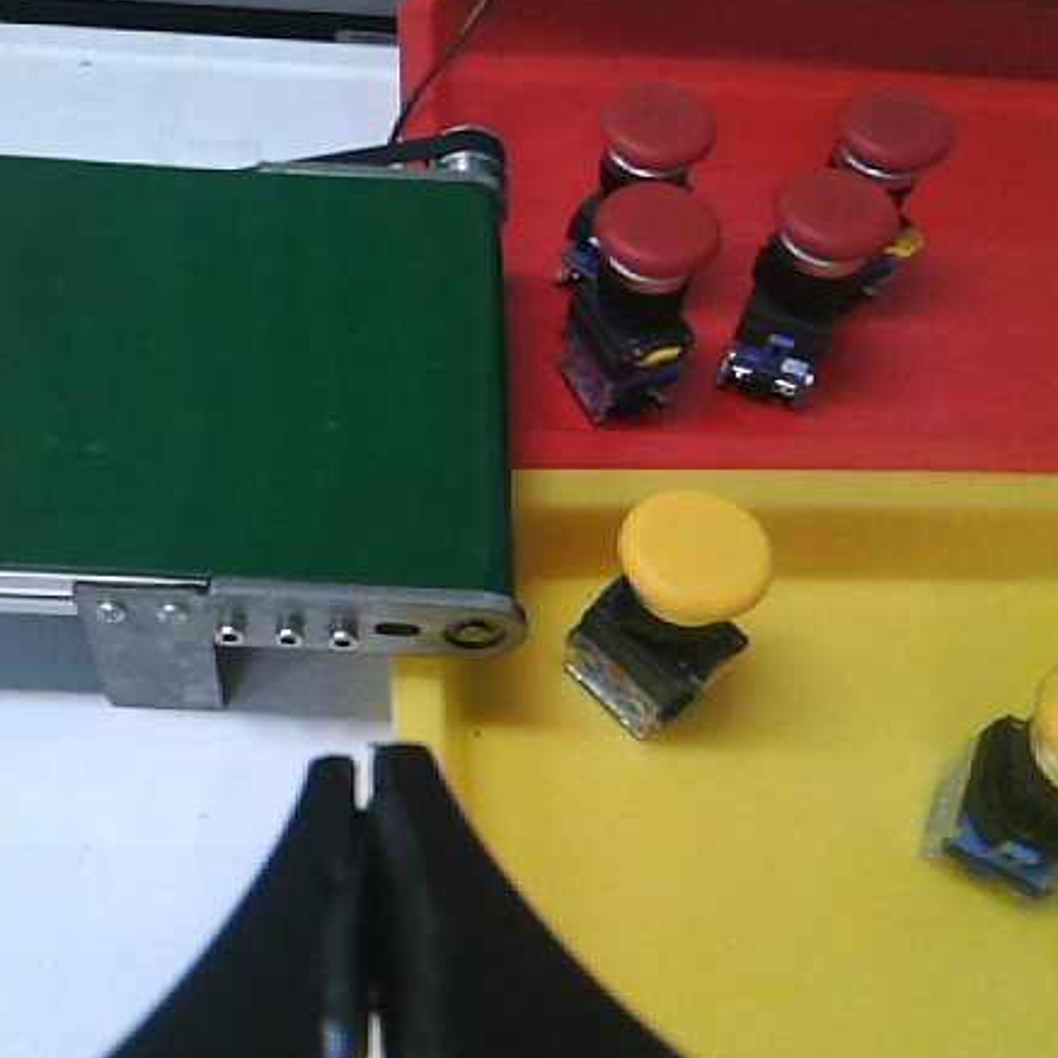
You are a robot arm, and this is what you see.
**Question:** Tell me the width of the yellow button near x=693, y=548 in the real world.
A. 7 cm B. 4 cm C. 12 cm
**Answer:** B

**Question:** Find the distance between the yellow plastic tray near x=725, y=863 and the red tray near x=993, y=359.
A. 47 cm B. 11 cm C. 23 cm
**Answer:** C

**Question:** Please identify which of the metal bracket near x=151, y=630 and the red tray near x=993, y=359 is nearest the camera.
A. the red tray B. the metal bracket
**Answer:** B

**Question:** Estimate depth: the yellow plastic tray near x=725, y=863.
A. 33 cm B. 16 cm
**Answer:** A

